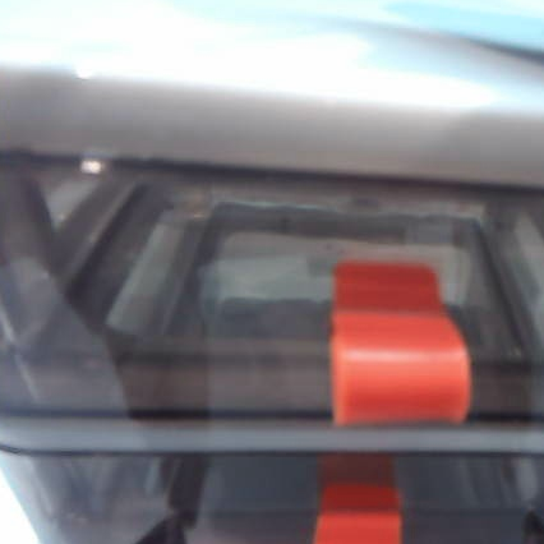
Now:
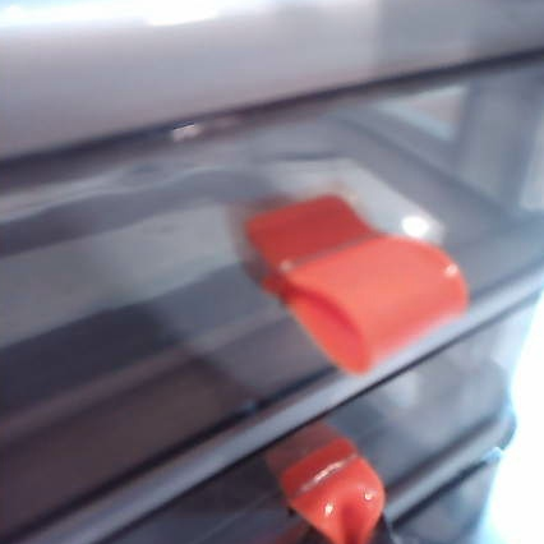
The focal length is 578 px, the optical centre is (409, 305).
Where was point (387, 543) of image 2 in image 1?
on the gripper
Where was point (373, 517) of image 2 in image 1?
moved
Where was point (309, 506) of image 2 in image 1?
moved
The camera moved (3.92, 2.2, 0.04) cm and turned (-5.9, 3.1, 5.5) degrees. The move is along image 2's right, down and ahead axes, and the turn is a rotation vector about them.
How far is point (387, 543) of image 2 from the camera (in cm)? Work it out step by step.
In image 1: it moves with the camera, so can't triangulate
Estimated depth ≈ 8.7 cm
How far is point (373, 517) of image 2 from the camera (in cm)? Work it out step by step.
In image 1: it moved, so can't triangulate
Estimated depth ≈ 10.1 cm
